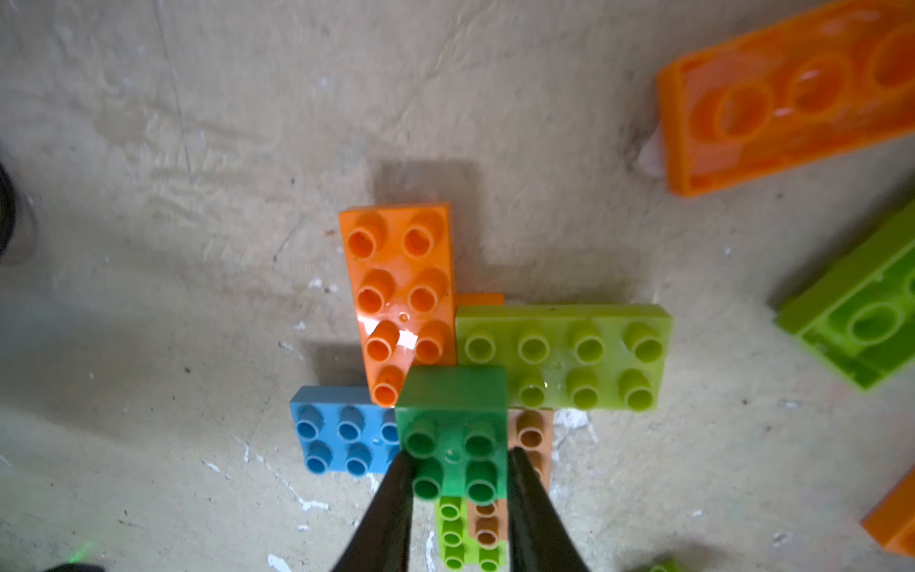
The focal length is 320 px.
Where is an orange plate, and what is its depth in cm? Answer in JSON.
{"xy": [798, 92], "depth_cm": 7.8}
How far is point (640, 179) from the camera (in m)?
0.099
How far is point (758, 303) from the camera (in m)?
0.108
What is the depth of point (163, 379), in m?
0.148
